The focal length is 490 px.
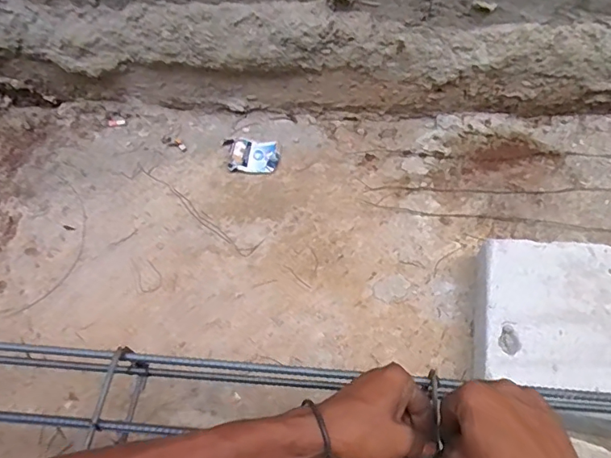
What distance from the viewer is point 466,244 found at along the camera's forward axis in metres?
0.708

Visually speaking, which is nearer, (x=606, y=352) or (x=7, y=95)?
(x=606, y=352)

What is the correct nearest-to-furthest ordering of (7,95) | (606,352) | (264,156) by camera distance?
(606,352) < (264,156) < (7,95)

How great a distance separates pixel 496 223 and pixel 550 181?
120mm

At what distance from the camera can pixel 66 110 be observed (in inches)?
35.89

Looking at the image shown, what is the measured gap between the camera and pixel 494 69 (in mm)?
741

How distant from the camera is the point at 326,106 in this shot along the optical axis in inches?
33.10

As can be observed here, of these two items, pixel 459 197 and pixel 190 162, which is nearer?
pixel 459 197

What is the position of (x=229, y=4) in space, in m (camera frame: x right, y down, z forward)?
(-0.110, -0.325, 0.722)

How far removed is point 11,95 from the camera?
918 millimetres

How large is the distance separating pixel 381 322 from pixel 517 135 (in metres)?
0.396

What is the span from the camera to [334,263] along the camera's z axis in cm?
71.6

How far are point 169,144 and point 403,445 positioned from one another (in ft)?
2.204

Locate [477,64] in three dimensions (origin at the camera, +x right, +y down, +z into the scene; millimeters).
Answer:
(255, -244, 731)

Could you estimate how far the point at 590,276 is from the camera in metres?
0.580

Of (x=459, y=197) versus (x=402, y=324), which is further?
(x=459, y=197)

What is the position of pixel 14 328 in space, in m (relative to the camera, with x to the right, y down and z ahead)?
(-0.413, 0.142, 0.708)

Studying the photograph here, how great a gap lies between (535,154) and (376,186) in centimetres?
25.8

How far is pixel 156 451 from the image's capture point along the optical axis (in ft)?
1.043

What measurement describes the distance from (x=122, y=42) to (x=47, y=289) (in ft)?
1.292

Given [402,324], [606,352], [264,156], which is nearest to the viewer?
[606,352]

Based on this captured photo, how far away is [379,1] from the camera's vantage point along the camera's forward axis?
2.260 ft

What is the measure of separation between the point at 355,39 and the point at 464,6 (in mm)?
157
